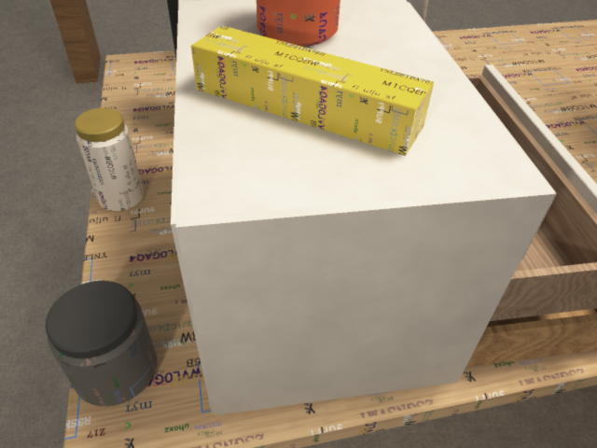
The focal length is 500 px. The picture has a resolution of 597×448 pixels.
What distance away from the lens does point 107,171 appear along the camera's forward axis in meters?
0.667

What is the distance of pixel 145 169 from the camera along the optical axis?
2.605ft

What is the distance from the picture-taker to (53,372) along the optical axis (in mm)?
1512

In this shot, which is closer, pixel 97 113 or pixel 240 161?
pixel 240 161

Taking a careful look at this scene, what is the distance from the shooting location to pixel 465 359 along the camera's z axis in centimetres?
51.5

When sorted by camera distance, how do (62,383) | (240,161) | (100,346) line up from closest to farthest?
(240,161) → (100,346) → (62,383)

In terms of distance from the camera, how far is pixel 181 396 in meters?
0.531

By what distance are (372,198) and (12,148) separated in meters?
2.374

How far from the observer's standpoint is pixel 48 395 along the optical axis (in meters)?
1.462

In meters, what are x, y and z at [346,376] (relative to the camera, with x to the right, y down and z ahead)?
(0.048, 0.152, 0.502)

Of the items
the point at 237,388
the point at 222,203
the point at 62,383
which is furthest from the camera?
the point at 62,383

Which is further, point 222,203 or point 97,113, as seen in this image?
point 97,113

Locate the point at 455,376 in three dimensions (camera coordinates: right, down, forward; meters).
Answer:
(0.168, 0.163, 0.539)

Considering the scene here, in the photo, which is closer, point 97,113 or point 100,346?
point 100,346

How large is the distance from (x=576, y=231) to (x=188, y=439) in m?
0.452

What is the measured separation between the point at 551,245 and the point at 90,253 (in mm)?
569

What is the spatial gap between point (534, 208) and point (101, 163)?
523 millimetres

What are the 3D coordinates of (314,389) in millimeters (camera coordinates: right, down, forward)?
(17, 168, 511)

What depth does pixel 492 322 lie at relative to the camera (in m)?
0.595

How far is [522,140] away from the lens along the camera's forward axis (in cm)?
61.1

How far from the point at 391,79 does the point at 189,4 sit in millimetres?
309

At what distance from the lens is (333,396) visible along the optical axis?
0.528 m

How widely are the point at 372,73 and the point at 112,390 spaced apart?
1.261ft
